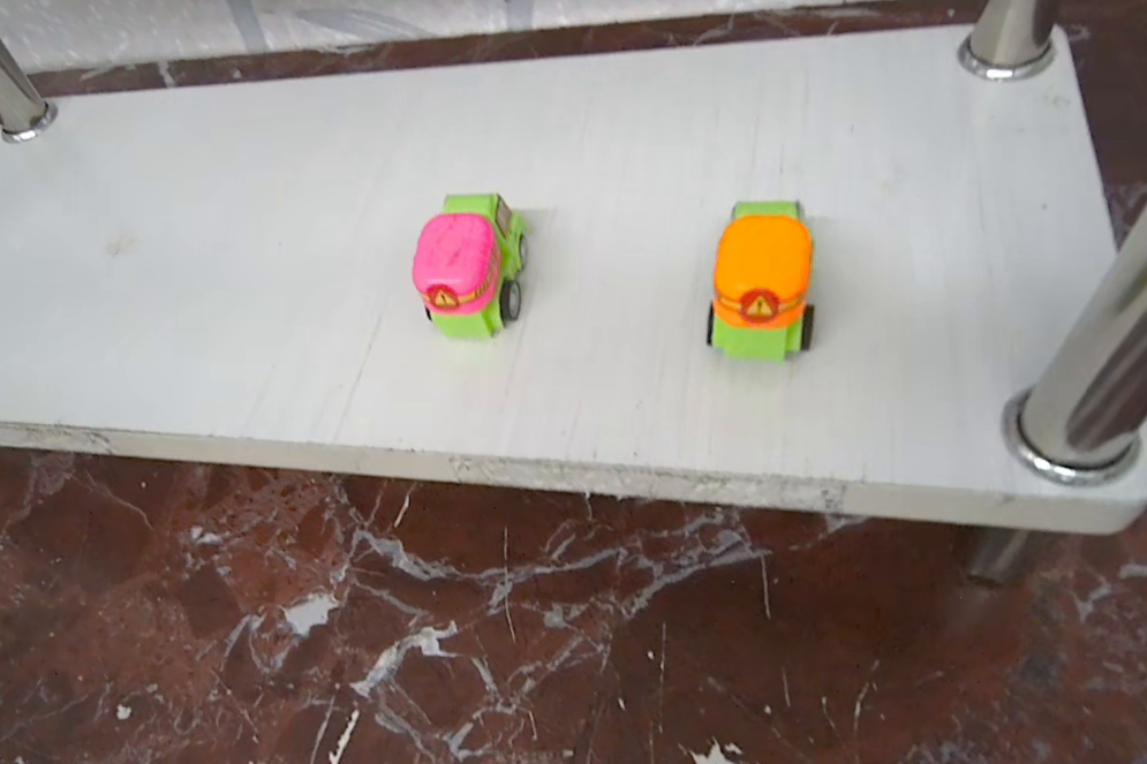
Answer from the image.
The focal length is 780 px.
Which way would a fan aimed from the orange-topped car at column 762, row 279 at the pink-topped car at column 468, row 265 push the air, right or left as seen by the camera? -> left
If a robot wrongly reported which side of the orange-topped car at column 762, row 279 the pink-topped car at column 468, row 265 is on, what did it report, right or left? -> right
